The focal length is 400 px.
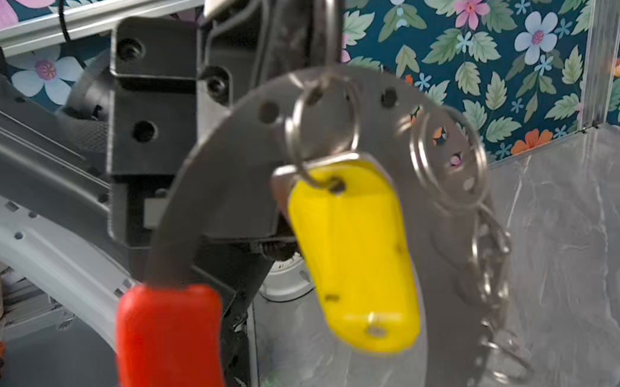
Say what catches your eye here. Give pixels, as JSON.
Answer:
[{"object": "red sleeve", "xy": [168, 379]}, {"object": "yellow tag", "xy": [355, 257]}, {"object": "keyring", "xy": [448, 281]}]

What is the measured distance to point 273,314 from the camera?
59.9 cm

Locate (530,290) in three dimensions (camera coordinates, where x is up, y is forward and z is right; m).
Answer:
(-0.121, 0.495, 0.292)

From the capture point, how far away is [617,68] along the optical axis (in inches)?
26.54

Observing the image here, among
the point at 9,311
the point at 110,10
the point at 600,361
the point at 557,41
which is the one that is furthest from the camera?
the point at 9,311

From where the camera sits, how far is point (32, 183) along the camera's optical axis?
0.892 feet

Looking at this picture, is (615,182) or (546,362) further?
(615,182)

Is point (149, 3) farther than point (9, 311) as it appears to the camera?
No

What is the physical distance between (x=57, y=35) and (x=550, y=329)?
69.1 centimetres

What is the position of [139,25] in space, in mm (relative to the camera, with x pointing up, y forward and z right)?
(51, 138, -53)

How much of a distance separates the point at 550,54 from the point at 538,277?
1.396 ft

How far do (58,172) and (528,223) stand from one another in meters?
0.583

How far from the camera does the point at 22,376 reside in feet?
2.114

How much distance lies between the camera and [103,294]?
38.2cm

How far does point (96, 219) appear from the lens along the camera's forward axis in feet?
0.889

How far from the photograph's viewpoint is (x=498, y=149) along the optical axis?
0.778 m

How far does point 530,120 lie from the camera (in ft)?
2.493

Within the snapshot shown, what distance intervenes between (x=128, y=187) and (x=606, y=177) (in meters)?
0.721
